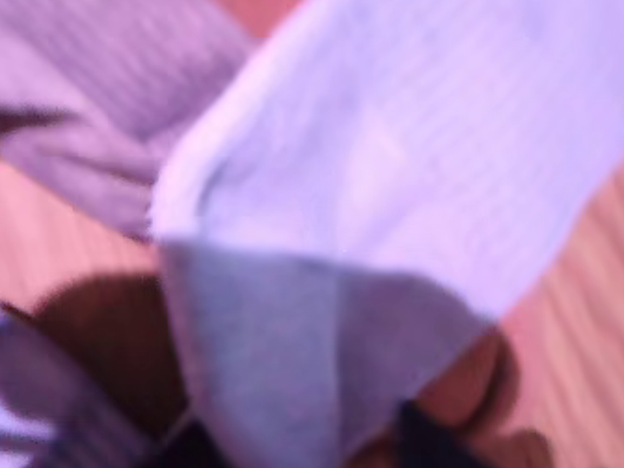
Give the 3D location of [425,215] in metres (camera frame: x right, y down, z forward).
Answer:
(0.020, -0.003, 0.146)

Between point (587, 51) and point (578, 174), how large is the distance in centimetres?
2.4

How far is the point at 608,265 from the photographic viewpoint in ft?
0.631

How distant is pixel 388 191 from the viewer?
0.140 meters

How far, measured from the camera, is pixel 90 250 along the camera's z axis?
15.5 centimetres

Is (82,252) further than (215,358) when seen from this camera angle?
Yes

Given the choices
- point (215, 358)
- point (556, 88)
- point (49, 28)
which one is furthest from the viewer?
point (556, 88)

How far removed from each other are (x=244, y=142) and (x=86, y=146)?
0.102 feet

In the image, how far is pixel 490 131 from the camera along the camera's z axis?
0.151m

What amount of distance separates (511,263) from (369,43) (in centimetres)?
5.4

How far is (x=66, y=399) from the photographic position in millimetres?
142

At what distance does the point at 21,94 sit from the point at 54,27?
1.7cm

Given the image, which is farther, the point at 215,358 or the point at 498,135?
the point at 498,135

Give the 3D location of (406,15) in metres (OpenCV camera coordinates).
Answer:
(0.015, -0.035, 0.137)

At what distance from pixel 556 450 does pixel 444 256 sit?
0.221 ft

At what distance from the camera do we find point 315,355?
0.372 feet

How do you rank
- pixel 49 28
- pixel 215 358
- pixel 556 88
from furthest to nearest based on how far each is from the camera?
pixel 556 88 → pixel 49 28 → pixel 215 358

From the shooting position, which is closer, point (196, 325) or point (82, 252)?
point (196, 325)

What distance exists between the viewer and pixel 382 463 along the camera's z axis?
0.174m

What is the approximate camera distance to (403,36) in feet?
0.449

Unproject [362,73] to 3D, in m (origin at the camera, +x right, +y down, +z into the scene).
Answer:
(0.008, -0.025, 0.132)

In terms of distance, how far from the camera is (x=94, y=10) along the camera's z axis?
14.0 centimetres
